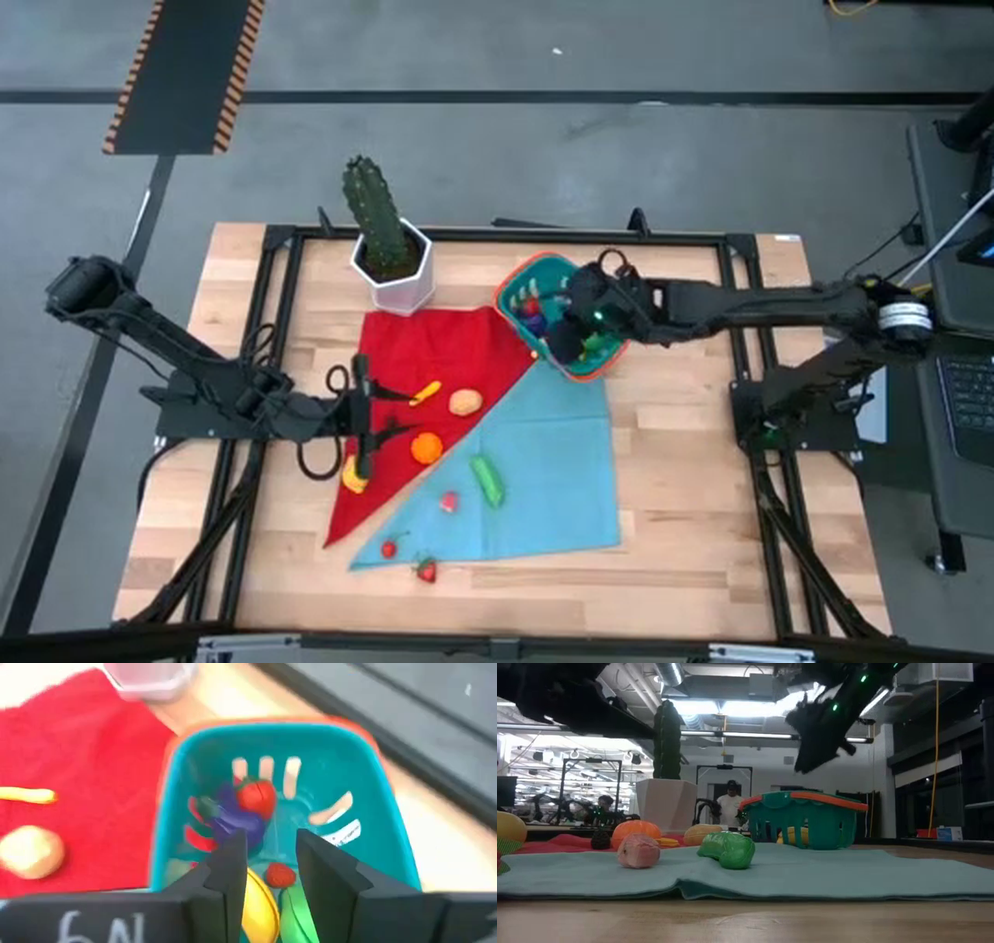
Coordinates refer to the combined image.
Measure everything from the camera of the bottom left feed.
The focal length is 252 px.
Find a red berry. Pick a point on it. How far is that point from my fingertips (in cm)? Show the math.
Where the fingertips would meet: pixel (272, 845), depth: about 10.9 cm
Red berry: pixel (279, 873), depth: about 22.8 cm
Forward = object depth - fingertip depth = 22.8 - 10.9 = 11.9 cm
Right of the fingertips: about 1.9 cm
Down from the fingertips: about 4.6 cm
Total distance = sqrt(forward^2 + right^2 + down^2) = sqrt(11.9^2 + 1.9^2 + 4.6^2) = 12.9 cm
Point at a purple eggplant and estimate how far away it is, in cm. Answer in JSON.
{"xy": [233, 819], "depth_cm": 23.2}
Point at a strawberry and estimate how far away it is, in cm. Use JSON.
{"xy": [257, 797], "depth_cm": 23.4}
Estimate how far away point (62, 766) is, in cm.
28.5
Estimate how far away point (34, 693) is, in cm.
32.5
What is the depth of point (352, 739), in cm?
19.9
